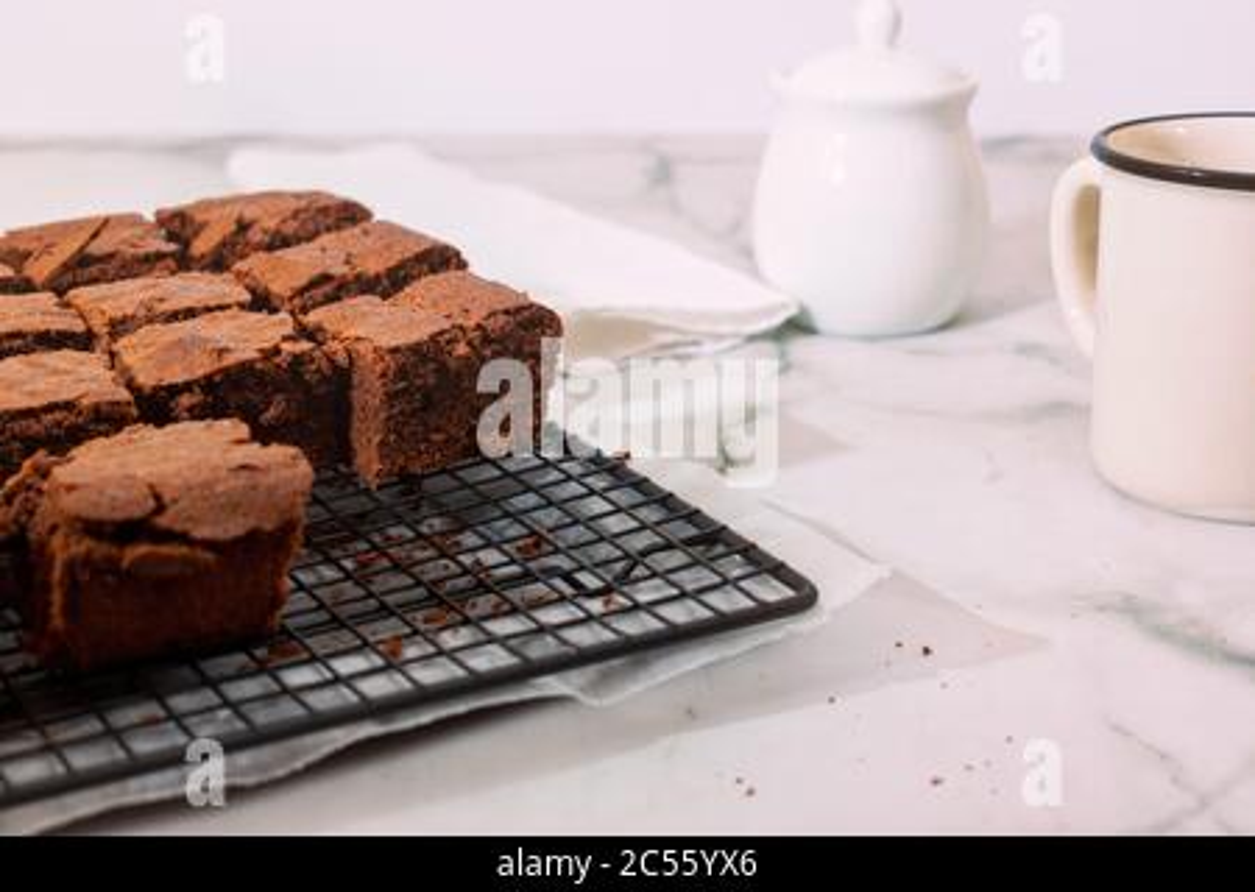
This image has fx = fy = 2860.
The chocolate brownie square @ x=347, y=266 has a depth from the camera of 694 millimetres.
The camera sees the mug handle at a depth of 687 millimetres.
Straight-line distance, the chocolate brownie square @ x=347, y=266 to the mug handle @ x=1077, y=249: 176 millimetres.
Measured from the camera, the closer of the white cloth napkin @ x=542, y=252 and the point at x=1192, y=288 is the point at x=1192, y=288.
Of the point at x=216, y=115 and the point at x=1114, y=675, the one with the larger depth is the point at x=216, y=115.
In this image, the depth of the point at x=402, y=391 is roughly 647 millimetres.
